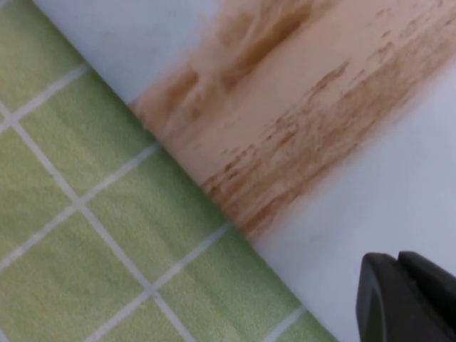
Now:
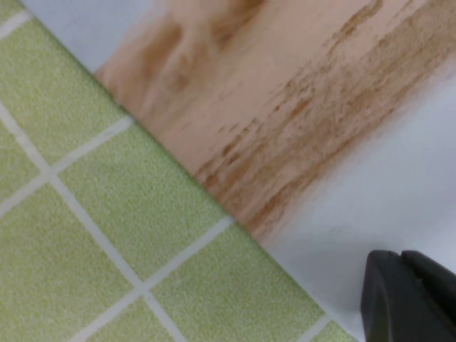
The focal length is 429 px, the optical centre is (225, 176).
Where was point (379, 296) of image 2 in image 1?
on the gripper
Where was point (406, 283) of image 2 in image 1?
on the gripper
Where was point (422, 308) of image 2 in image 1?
on the gripper
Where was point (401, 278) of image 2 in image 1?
on the gripper
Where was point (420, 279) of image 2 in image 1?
on the gripper
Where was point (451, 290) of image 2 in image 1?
on the gripper
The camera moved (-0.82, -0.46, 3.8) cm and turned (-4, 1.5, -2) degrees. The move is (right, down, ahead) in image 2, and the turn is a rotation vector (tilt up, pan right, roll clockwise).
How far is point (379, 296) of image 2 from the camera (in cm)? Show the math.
Match in image 1: it moves with the camera, so can't triangulate
Estimated depth ≈ 9.7 cm
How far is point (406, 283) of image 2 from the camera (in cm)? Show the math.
Match in image 1: it moves with the camera, so can't triangulate
Estimated depth ≈ 9.1 cm
